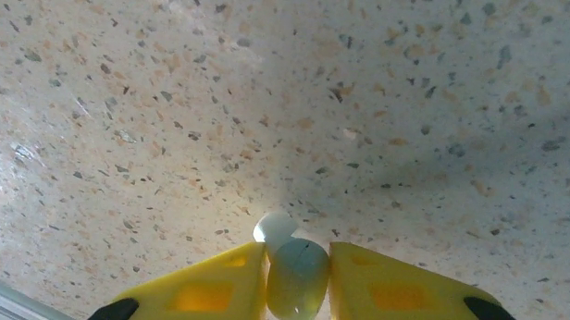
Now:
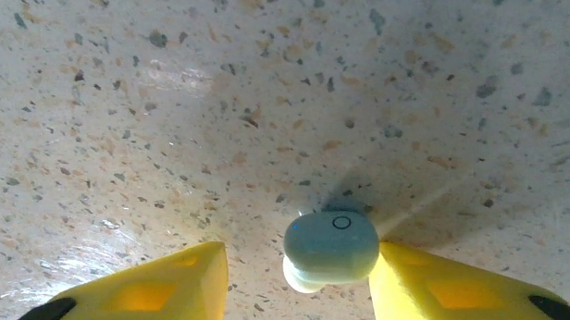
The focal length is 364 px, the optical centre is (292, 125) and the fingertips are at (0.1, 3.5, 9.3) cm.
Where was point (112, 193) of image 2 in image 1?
[147, 108]
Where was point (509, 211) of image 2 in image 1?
[507, 243]
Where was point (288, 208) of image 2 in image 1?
[323, 181]
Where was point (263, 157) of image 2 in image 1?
[328, 130]
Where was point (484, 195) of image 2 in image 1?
[496, 225]
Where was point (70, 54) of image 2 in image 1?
out of view
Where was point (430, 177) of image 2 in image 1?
[463, 196]
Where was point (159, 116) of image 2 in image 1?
[247, 56]
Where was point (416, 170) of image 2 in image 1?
[455, 187]
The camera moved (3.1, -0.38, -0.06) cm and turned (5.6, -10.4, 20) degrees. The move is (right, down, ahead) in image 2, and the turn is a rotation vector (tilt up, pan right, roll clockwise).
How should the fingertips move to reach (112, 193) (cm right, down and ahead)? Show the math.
In image 1: (147, 108)
Lens distortion: small
Without the rotation = (147, 108) rotated by (-5.6, 10.4, -20) degrees = (226, 180)
Shift in x = 226 − 112 = 114 px
Pixels from centre = 226 − 292 = -66 px
Depth = (focal length × move right − pixels from centre × move ahead) ÷ shift = (364 × 3.1 − (-66) × (-0.06)) ÷ 114 = (1128.4 − 3.96) ÷ 114 = 1124.44 ÷ 114 = 9.9 cm
Right of the camera = (x − centre x) × depth ÷ focal length = (112 − 292) × 9.9 ÷ 364 = -4.9 cm
Down from the camera = (y − centre y) × depth ÷ focal length = (193 − 125) × 9.9 ÷ 364 = 1.8 cm
Offset = (right, down, depth) − fingertips = (-4.9, 1.8, 9.9) − (0.1, 3.5, 9.3) = (-5.0, -1.7, 0.6) cm
If I closed now, would that point be between the fingertips? no
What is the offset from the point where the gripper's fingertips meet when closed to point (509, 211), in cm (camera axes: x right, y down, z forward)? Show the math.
In image 1: (507, 243)
Lens distortion: small
Without the rotation = (507, 243) rotated by (-5.6, 10.4, -20) degrees = (657, 195)
Shift in x = 657 − 509 = 148 px
Pixels from centre = 657 − 292 = 365 px
Depth = (focal length × move right − pixels from centre × move ahead) ÷ shift = (364 × 3.1 − 365 × (-0.06)) ÷ 148 = (1128.4 − (-21.9)) ÷ 148 = 1150.3 ÷ 148 = 7.8 cm
Right of the camera = (x − centre x) × depth ÷ focal length = (509 − 292) × 7.8 ÷ 364 = 4.6 cm
Down from the camera = (y − centre y) × depth ÷ focal length = (211 − 125) × 7.8 ÷ 364 = 1.8 cm
Offset = (right, down, depth) − fingertips = (4.6, 1.8, 7.8) − (0.1, 3.5, 9.3) = (4.5, -1.7, -1.5) cm
If I closed now, would that point be between the fingertips? no
